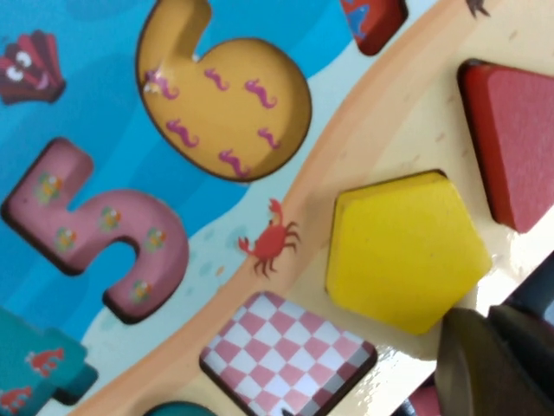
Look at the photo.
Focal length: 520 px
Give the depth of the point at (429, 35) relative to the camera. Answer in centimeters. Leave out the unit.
10.6

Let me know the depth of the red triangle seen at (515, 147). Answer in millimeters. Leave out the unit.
108

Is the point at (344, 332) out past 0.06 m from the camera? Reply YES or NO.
YES

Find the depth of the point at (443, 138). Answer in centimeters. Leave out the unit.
11.2

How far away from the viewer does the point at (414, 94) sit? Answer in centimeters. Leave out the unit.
10.9

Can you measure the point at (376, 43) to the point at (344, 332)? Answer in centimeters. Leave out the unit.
6.6

